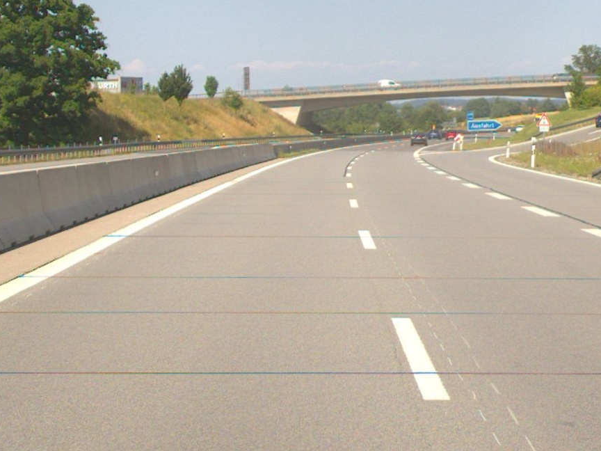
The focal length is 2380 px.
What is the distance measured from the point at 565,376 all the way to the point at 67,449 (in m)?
4.37

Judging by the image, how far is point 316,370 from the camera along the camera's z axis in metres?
15.3

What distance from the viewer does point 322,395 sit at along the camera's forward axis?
13.8 m

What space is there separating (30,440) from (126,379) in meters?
2.85

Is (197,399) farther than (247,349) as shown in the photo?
No

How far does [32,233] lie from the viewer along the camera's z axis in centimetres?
3310

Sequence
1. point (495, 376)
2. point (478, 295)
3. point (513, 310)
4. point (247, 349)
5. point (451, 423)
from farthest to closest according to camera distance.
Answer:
1. point (478, 295)
2. point (513, 310)
3. point (247, 349)
4. point (495, 376)
5. point (451, 423)

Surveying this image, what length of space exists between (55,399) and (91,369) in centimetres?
148

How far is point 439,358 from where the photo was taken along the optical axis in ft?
52.7

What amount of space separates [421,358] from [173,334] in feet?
8.10

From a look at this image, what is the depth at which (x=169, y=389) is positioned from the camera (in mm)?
13964

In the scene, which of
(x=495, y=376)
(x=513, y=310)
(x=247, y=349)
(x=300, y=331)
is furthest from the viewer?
(x=513, y=310)

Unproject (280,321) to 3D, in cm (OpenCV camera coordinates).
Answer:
(-16, 75, 1898)

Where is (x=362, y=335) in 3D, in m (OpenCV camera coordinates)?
(0.46, 0.82, 17.86)

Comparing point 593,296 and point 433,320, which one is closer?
point 433,320

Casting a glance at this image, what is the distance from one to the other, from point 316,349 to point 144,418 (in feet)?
13.4

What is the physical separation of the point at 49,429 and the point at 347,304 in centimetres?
878

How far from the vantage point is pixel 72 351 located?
16.4m

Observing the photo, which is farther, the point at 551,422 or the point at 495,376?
the point at 495,376

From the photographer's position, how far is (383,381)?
14541mm

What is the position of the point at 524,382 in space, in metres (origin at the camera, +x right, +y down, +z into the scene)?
(1.37, 0.95, 14.52)

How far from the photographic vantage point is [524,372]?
49.4 feet

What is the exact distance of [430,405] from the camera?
13362 millimetres
